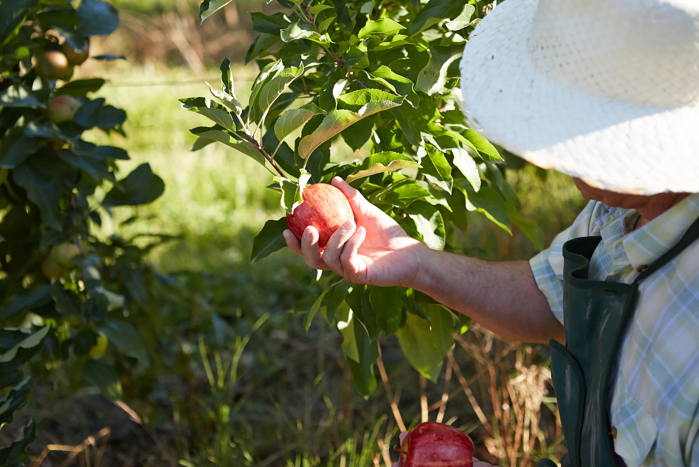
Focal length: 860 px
Would you say the red apple located at column 320, row 212 is wider than 0.1 meters? Write 1 for yes and 0 for no. 0
How long is the green leaf located at column 347, row 117 from one end to the other (metres)? Digits only. 0.112
